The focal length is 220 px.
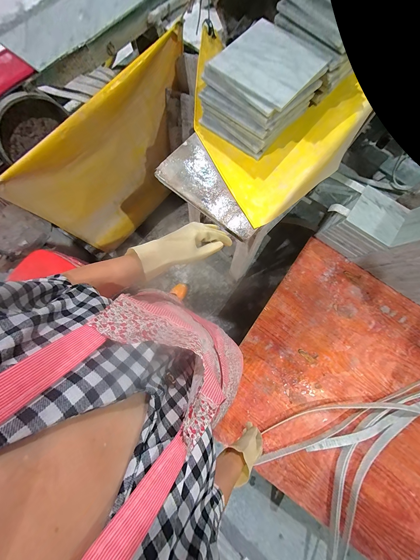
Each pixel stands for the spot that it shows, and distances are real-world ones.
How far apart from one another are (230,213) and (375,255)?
784 millimetres

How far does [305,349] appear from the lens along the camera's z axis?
0.98 meters

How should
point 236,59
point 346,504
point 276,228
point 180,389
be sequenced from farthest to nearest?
point 276,228, point 346,504, point 236,59, point 180,389

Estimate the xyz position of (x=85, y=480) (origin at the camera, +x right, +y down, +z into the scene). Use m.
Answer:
(-0.078, 0.126, 0.136)

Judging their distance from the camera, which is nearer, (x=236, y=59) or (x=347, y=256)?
(x=236, y=59)

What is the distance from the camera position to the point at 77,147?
0.77 m

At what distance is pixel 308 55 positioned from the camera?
485 mm

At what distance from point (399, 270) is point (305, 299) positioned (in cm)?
39.5

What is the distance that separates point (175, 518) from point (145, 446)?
53 mm

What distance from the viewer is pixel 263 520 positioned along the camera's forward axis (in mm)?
1043

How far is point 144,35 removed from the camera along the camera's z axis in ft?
2.64

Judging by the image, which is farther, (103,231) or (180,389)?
(103,231)

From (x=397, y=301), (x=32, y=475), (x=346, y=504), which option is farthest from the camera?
(x=397, y=301)

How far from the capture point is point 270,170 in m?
0.57

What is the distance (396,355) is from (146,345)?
1.23 meters

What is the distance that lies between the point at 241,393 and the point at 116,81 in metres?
1.24

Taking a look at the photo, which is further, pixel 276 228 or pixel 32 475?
pixel 276 228

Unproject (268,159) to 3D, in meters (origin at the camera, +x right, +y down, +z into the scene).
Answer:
(0.155, -0.320, 0.578)

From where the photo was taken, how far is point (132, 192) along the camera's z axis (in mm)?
1112

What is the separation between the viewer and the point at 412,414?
0.89m

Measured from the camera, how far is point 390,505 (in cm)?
83.0

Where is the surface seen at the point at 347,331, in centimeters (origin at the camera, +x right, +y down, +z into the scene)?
(63.5, 23.5, 99.7)

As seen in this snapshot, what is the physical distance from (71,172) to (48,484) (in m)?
0.98
